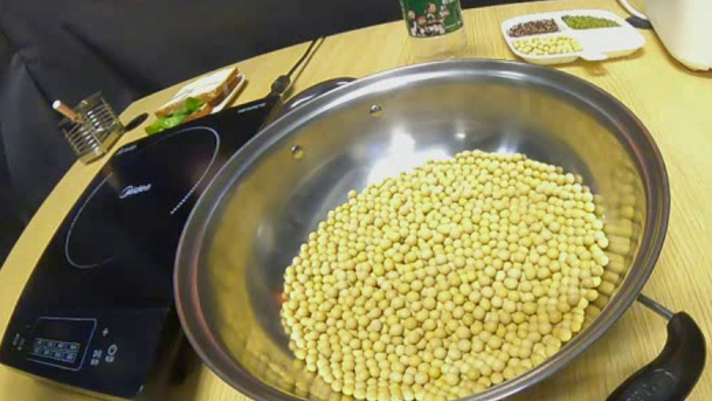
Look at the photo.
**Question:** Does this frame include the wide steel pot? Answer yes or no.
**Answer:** yes

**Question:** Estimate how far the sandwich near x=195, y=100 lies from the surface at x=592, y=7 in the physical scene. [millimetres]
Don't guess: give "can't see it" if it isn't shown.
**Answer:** 576

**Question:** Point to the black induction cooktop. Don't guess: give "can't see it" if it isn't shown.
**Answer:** x=126, y=234

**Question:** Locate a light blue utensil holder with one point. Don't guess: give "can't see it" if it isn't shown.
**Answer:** can't see it

